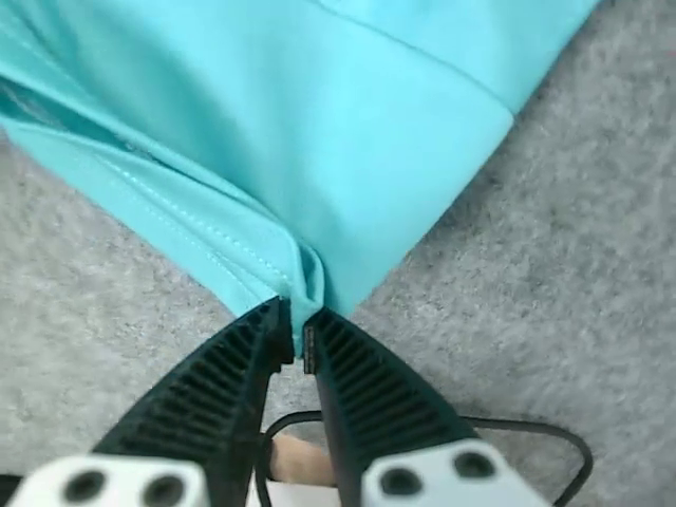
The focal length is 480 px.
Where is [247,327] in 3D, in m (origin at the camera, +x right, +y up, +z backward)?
(-0.020, -0.020, -0.116)

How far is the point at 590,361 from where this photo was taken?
170mm

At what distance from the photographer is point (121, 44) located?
0.134m

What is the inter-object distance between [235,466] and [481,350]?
0.110 m

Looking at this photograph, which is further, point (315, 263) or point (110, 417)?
point (110, 417)

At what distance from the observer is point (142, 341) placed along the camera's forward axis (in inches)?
7.14

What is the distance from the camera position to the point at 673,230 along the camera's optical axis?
0.494 ft

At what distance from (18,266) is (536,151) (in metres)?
0.171

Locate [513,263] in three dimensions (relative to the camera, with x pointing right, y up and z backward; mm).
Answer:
(59, -6, -157)

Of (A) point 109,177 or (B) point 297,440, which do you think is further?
(B) point 297,440

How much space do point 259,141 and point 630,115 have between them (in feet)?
0.352

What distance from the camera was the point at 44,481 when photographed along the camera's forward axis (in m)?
0.072

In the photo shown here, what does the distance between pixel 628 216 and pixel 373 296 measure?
83 millimetres

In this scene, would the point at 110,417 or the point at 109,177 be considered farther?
the point at 110,417

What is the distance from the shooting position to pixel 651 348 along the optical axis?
6.58 inches

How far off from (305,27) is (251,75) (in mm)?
20

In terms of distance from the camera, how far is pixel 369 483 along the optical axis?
7.4cm

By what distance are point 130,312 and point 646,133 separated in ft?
0.585

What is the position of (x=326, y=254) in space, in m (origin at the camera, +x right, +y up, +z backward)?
(-0.001, -0.002, -0.147)

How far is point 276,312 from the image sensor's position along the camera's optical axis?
124 mm

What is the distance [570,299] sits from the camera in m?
0.161
